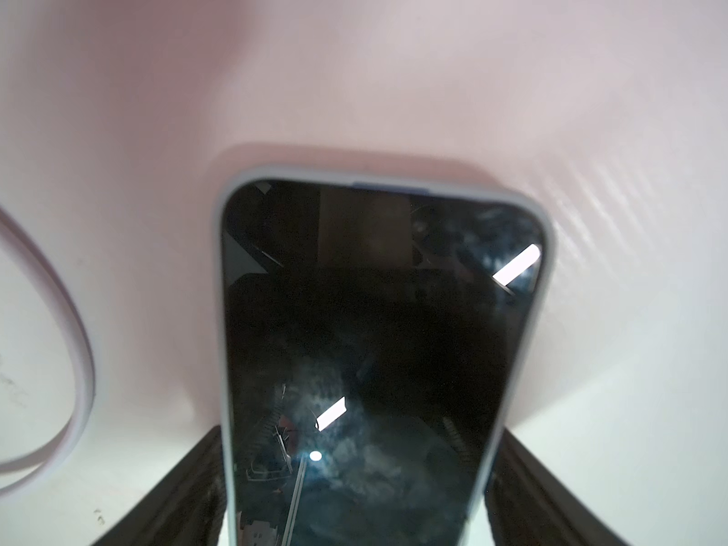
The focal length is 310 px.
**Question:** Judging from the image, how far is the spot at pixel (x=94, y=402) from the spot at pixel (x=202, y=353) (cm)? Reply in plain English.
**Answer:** As the crow flies, the spot at pixel (x=94, y=402) to the spot at pixel (x=202, y=353) is 4.1 cm.

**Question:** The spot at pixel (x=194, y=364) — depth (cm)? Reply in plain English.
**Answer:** The camera is separated from the spot at pixel (x=194, y=364) by 8.8 cm.

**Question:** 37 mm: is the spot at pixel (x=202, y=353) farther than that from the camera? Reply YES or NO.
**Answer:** YES

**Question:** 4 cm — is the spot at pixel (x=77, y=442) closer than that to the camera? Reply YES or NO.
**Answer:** NO

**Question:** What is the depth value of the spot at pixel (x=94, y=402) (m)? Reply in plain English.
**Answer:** From the viewpoint of this photo, the spot at pixel (x=94, y=402) is 0.092 m away.

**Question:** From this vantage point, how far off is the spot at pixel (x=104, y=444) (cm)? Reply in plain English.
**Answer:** The z-distance from the camera to the spot at pixel (x=104, y=444) is 9.8 cm.

